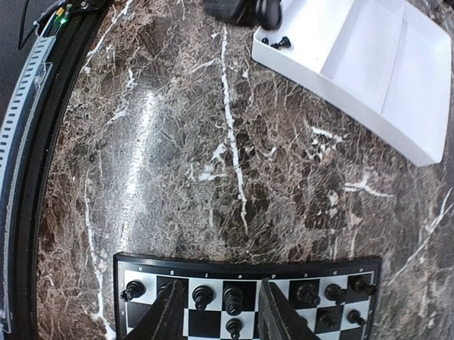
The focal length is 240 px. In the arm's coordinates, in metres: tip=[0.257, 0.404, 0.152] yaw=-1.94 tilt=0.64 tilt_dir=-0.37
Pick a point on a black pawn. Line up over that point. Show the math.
Black pawn: pixel (202, 294)
Where the gripper would land: (221, 250)
Error right in the picture ≈ -0.018 m
Error up in the picture ≈ -0.038 m
Picture right, in the arm's axes = (cos(yaw), sin(yaw)) = (cos(-1.94), sin(-1.94)) = (-0.361, -0.933)
Picture up, in the arm's axes = (-sin(yaw), cos(yaw)) = (0.933, -0.361)
Move = error right × picture right + error up × picture up = -0.018 × (-0.361, -0.933) + (-0.038) × (0.933, -0.361) = (-0.029, 0.031) m
Goal = tip + move = (0.257, 0.404) + (-0.029, 0.031) = (0.228, 0.435) m
Length of the move = √((-0.029)² + 0.031²) = 0.042 m
Lined up before the move (within 0.02 m)? 0.042 ≥ 0.02, so no
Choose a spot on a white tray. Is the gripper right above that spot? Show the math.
White tray: pixel (374, 57)
Where the gripper would land: (221, 250)
Error right in the picture ≈ 0.215 m
Error up in the picture ≈ 0.238 m
Picture right, in the arm's axes = (cos(yaw), sin(yaw)) = (cos(-1.94), sin(-1.94)) = (-0.361, -0.933)
Picture up, in the arm's axes = (-sin(yaw), cos(yaw)) = (0.933, -0.361)
Move = error right × picture right + error up × picture up = 0.215 × (-0.361, -0.933) + 0.238 × (0.933, -0.361) = (0.144, -0.287) m
Goal = tip + move = (0.257, 0.404) + (0.144, -0.287) = (0.401, 0.117) m
Length of the move = √(0.144² + (-0.287)²) = 0.321 m
Lined up (within 0.02 m)? 0.321 ≥ 0.02, so no
